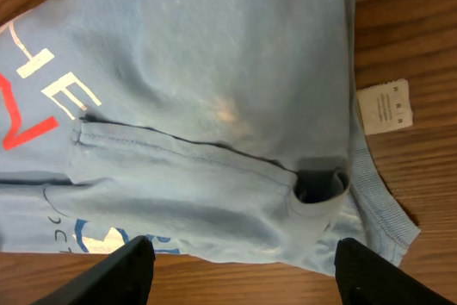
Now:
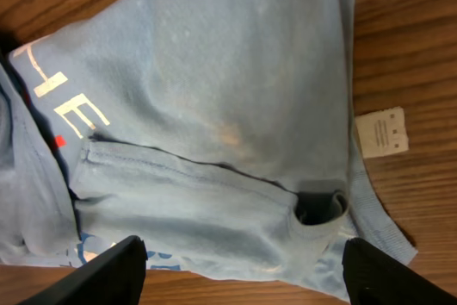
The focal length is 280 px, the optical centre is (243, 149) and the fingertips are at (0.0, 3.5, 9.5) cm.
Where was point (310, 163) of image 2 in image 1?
[310, 140]
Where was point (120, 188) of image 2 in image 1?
[115, 170]
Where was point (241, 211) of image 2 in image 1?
[239, 192]
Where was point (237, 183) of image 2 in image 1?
[235, 162]
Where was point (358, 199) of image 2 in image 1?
[359, 178]
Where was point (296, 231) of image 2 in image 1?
[296, 211]
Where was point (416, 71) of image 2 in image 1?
[422, 40]
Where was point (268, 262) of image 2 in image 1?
[267, 243]
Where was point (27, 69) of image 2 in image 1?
[9, 48]
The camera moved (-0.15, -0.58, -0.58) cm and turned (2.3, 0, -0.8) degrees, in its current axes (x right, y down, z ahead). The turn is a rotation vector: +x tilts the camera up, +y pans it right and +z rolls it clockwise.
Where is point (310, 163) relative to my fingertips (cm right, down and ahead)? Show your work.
In image 1: (310, 140)
Lens distortion: small
Corrected for the turn = (310, 140) rotated by (-2.3, 0, 0.8) degrees = (310, 152)
Parallax in y = 152 - 163 = -11 px
Pixels from centre = 152 - 149 = 3 px
Depth = (focal length · move down - pixels from centre · move ahead) / parallax = (280 · (-0.58) - 3 · (-0.58)) / (-11) = (-162.4 - (-1.74)) / (-11) = -160.66 / (-11) = 14.6 cm
Right of the camera = (x - centre x) · depth / focal length = (310 - 243) · 14.6 / 280 = 3.5 cm
Down from the camera = (y - centre y) · depth / focal length = (163 - 149) · 14.6 / 280 = 0.7 cm
From the fingertips = (right, down, depth) - fingertips = (3.5, 0.7, 14.6) - (0.0, 3.5, 9.5) = (3.5, -2.8, 5.1) cm
Between the fingers? no
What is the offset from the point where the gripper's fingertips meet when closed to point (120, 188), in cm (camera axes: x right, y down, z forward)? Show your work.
In image 1: (115, 170)
Lens distortion: small
Corrected for the turn = (115, 170) rotated by (-2.3, 0, 0.8) degrees = (114, 180)
Parallax in y = 180 - 188 = -8 px, too small to triangulate
Depth by eye ≈ 18.3 cm
Right of the camera = (x - centre x) · depth / focal length = (120 - 243) · 18.3 / 280 = -8.0 cm
Down from the camera = (y - centre y) · depth / focal length = (188 - 149) · 18.3 / 280 = 2.5 cm
From the fingertips = (right, down, depth) - fingertips = (-8.0, 2.5, 18.3) - (0.0, 3.5, 9.5) = (-8.0, -1.0, 8.8) cm
Between the fingers? no
